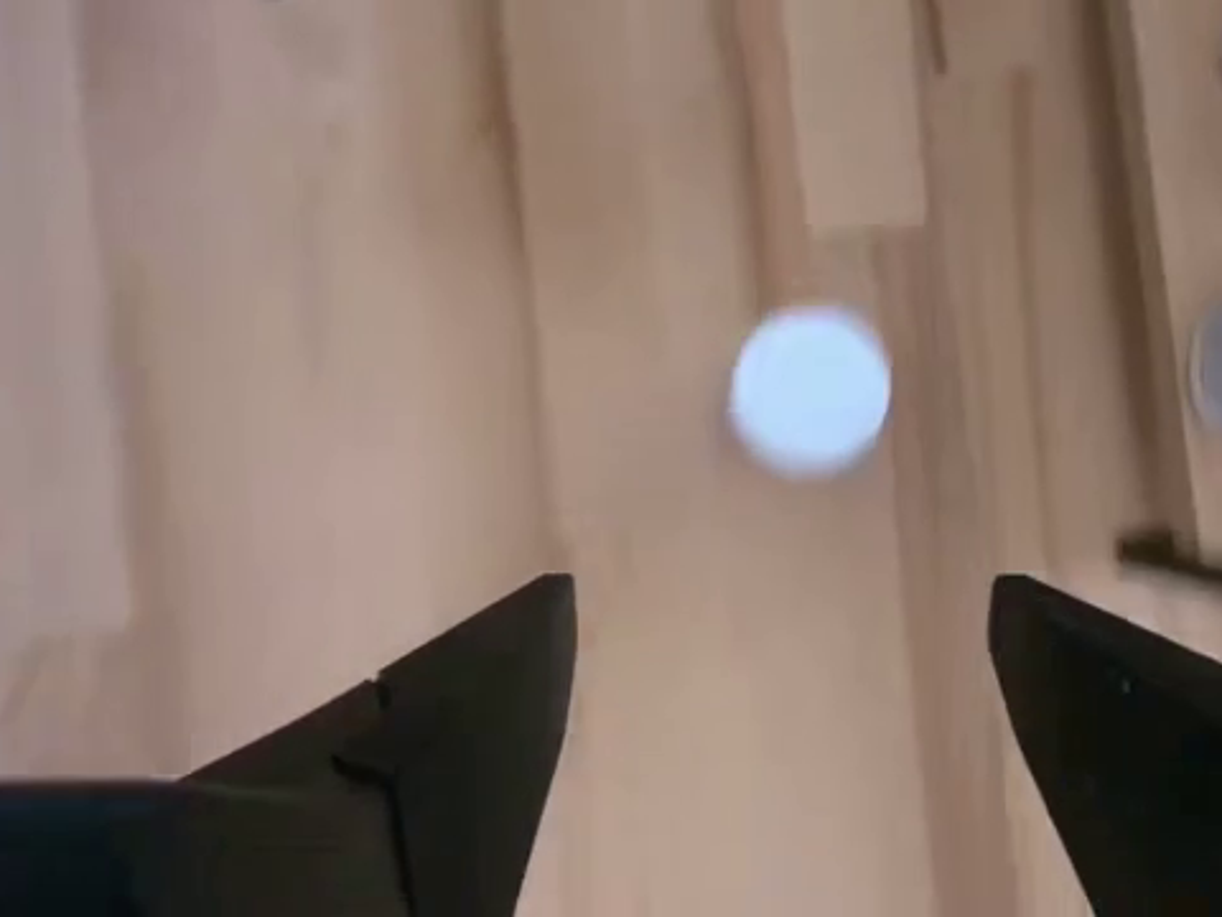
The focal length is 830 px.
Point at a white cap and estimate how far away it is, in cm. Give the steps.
Pixel: (813, 368)
Endpoints: (810, 306), (810, 475)
Span in the image = 475 - 306 = 169 px
Actual span ≈ 3.9 cm
Distance from the camera = focal length × actual span / span in the image = 830 × 3.9 / 169 = 19.2 cm
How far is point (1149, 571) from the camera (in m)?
0.27
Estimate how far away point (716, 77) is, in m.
0.27
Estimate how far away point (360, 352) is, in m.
0.27
